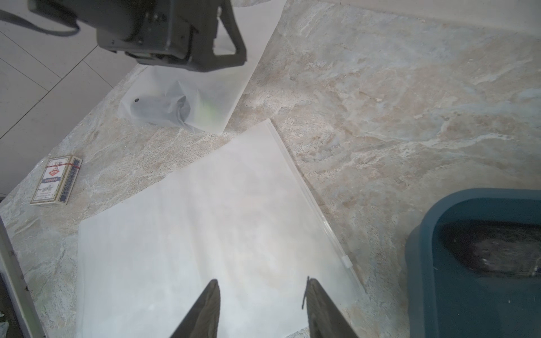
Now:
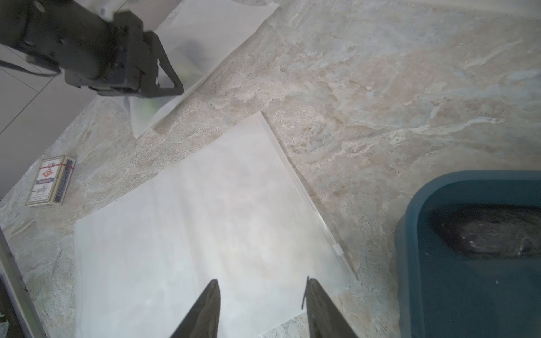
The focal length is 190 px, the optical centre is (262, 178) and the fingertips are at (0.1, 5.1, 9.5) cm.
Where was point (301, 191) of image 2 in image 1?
[309, 201]
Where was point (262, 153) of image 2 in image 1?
[271, 161]
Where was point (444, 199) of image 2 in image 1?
[458, 215]
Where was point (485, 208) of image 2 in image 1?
[499, 226]
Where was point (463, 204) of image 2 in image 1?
[477, 220]
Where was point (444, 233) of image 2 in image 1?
[456, 250]
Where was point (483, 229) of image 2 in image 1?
[497, 248]
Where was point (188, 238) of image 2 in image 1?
[194, 244]
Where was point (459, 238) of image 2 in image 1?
[473, 255]
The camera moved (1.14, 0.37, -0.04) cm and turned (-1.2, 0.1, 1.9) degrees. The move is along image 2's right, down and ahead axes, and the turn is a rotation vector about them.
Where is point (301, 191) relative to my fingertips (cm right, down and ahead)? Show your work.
In image 1: (309, 201)
Lens distortion: small
With the camera's turn undone = (309, 201) rotated by (1.2, -0.1, -1.9) degrees = (309, 195)
Parallax in x = 309 − 301 = 8 px, too small to triangulate
Depth ≈ 25.3 cm
Right of the camera = (x − centre x) × depth / focal length = (301 − 262) × 25.3 / 190 = 5.2 cm
Down from the camera = (y − centre y) × depth / focal length = (191 − 178) × 25.3 / 190 = 1.7 cm
From the fingertips = (right, down, depth) − fingertips = (5.2, 1.7, 25.3) − (0.1, 5.1, 9.5) = (5.1, -3.4, 15.8) cm
Would closing now pinch that exact spot? no
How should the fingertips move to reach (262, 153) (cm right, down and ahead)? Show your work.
In image 1: (271, 161)
Lens distortion: small
With the camera's turn undone = (271, 161) rotated by (1.2, -0.1, -1.9) degrees = (270, 157)
Parallax in x = 270 − 262 = 8 px, too small to triangulate
Depth ≈ 27.7 cm
Right of the camera ≈ 0.1 cm
Down from the camera ≈ -3.4 cm
From the fingertips = (right, down, depth) − fingertips = (0.1, -3.4, 27.7) − (0.1, 5.1, 9.5) = (0.0, -8.5, 18.2) cm
Would closing now pinch that exact spot? no
